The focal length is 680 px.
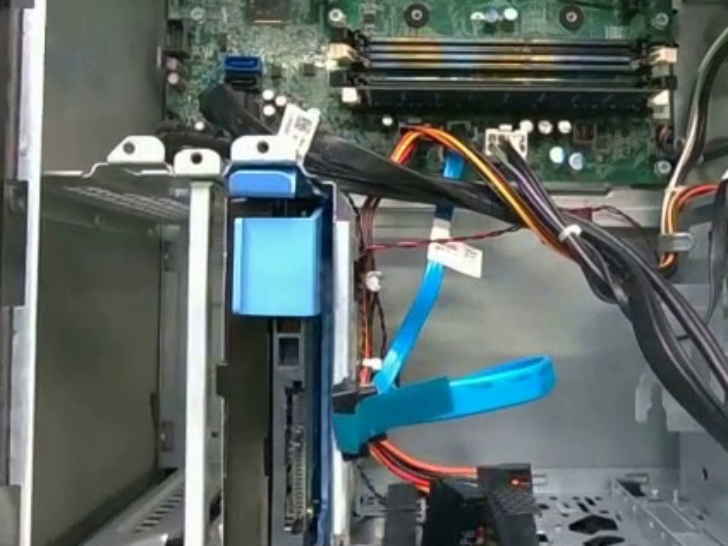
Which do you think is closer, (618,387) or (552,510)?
(552,510)

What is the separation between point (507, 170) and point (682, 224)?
8.8 cm

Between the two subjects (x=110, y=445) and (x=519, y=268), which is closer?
(x=110, y=445)

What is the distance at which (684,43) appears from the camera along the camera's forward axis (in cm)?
32.4

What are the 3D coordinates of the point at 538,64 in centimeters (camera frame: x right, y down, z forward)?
(8.1, -9.7, 30.9)

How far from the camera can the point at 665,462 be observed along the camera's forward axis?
32.9 centimetres

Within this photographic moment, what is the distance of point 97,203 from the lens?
252mm

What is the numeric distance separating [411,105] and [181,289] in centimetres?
14.3

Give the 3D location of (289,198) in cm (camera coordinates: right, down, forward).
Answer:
(-2.0, -2.0, 18.7)

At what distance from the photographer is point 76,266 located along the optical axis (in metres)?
0.252

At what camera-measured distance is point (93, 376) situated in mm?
261

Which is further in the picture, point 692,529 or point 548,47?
point 548,47

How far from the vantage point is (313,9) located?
0.326m

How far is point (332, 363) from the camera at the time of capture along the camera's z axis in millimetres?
193

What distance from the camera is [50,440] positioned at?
22.1 cm

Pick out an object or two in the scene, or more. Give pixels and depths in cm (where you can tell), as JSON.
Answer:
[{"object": "disk", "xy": [282, 419], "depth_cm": 18.7}, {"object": "flat blue cable", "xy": [442, 390]}]

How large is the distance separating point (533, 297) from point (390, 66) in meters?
0.132

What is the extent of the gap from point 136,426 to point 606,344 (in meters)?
0.223
